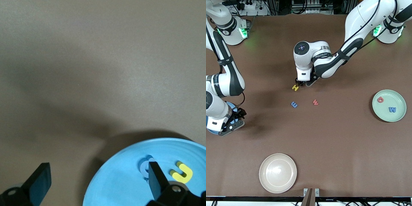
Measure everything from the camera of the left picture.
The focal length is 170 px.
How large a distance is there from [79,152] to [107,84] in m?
0.09

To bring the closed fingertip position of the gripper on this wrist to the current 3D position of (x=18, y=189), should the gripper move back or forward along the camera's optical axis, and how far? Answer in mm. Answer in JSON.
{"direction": "back", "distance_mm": 54}

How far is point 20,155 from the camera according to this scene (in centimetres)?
21.7

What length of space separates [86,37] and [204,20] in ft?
0.46

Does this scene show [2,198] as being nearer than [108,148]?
Yes

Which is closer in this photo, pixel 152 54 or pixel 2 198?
pixel 2 198

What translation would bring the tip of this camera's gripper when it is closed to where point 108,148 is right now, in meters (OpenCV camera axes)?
(0.011, -0.001, 0.050)

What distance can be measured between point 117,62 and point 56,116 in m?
0.10

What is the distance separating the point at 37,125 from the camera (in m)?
0.21

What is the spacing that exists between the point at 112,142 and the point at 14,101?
0.429ft

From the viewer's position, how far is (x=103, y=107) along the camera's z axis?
8.14 inches

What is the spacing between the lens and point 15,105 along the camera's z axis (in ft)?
0.68

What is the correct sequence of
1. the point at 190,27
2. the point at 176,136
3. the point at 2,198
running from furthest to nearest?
the point at 176,136 > the point at 190,27 > the point at 2,198

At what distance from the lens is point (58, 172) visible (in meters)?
0.22

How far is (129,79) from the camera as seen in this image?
20.1 centimetres

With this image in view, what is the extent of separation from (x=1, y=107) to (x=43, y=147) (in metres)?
0.07

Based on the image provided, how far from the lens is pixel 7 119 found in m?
0.21

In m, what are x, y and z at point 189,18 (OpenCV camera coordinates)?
(0.101, -0.099, 0.190)

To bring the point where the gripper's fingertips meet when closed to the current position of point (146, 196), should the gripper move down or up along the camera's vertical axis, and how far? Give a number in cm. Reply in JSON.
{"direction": "down", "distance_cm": 6.6}

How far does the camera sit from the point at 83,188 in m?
0.22

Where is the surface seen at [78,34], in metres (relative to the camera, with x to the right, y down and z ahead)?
(-0.028, -0.080, 0.194)

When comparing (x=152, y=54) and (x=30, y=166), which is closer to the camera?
(x=152, y=54)

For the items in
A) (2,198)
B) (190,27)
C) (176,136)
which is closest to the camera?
(2,198)

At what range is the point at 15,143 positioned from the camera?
215 mm

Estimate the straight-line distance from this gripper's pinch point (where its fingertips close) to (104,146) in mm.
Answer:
50

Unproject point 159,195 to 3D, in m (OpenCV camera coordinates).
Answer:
(0.039, 0.064, 0.112)

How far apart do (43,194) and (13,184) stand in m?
0.12
